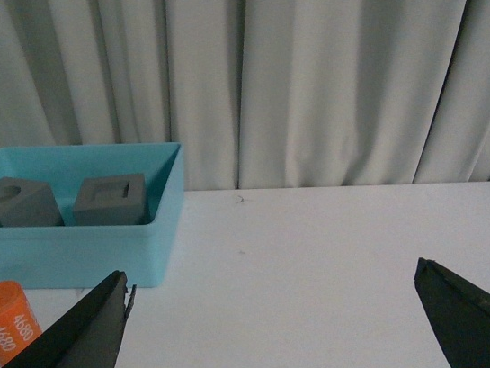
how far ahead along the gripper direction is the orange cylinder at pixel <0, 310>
15.7cm
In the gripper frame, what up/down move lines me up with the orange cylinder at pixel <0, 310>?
19.3cm down
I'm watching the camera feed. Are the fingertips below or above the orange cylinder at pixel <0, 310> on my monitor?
Above
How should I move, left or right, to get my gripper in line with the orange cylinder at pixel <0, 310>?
Left
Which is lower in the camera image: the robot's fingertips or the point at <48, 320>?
The point at <48, 320>
